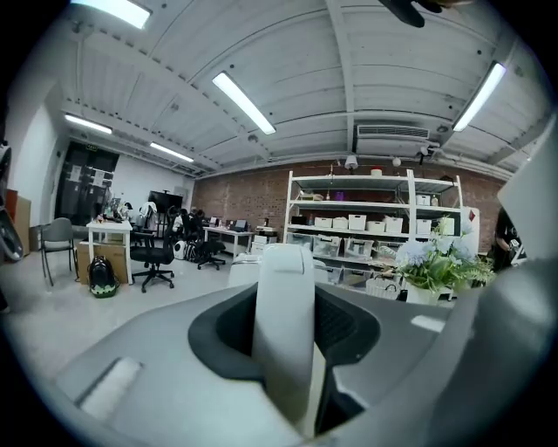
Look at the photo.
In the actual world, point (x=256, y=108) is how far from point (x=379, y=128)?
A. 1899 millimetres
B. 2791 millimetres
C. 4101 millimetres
A. 1899 millimetres
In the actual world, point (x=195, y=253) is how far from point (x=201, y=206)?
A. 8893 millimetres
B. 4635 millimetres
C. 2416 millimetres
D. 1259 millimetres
C. 2416 millimetres
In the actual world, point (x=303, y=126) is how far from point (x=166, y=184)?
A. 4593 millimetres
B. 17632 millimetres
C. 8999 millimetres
A. 4593 millimetres
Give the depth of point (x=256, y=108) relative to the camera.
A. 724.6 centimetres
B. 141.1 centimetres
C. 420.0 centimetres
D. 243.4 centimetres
B. 141.1 centimetres
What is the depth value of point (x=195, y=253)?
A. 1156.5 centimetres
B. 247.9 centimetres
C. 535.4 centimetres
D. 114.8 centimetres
B. 247.9 centimetres
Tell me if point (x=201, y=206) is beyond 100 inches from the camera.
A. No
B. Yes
B. Yes
